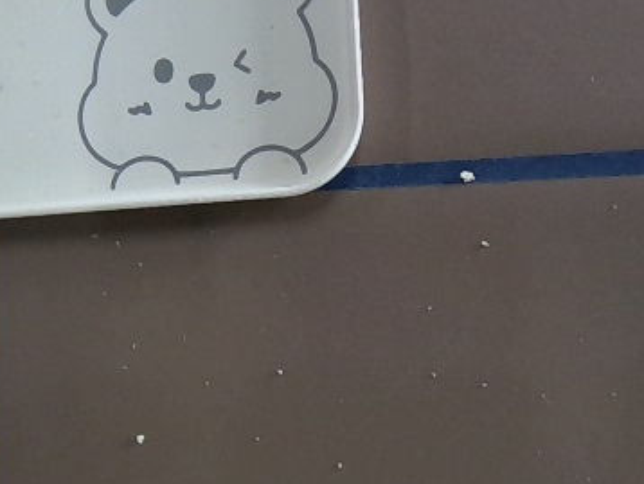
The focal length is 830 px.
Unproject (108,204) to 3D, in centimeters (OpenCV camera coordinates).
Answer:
(-9.1, -1.6, 36.6)

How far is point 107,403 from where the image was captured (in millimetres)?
367

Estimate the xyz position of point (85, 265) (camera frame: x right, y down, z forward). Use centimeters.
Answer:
(-10.5, 1.1, 37.5)

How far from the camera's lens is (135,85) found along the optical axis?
375 millimetres

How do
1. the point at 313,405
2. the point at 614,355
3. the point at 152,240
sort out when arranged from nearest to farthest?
the point at 614,355 < the point at 313,405 < the point at 152,240

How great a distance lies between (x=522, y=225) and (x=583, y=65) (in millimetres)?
67

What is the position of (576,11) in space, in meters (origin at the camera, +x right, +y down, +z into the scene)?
(0.101, -0.091, 0.336)

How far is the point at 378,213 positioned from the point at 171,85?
10.7 centimetres

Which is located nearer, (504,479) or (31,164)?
(504,479)

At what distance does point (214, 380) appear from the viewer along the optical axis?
0.357m

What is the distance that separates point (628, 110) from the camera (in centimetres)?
32.7

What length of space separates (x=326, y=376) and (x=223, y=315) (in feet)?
0.170

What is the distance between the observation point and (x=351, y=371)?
34.4 centimetres

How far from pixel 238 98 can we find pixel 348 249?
0.264 ft

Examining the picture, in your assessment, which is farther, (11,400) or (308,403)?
(11,400)

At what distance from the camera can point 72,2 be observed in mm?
386

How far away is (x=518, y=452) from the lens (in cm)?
32.5

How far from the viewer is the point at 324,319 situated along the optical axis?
0.348 m

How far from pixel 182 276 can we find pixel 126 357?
0.044m

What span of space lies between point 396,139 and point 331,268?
60 mm

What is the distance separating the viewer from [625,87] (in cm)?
32.8

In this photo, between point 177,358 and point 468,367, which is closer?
point 468,367

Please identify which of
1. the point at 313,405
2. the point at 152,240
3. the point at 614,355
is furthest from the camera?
the point at 152,240
